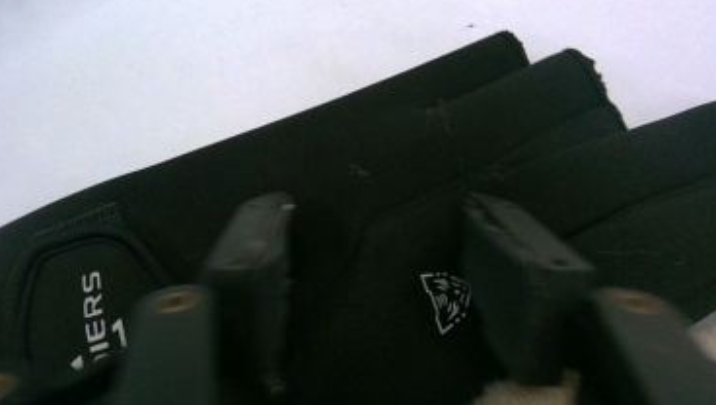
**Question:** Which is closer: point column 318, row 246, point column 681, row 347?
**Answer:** point column 681, row 347

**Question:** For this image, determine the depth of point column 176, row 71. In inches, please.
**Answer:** 6.0 in

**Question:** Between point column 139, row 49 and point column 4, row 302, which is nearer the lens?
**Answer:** point column 4, row 302

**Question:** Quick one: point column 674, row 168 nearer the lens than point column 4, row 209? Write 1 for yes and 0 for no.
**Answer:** 1

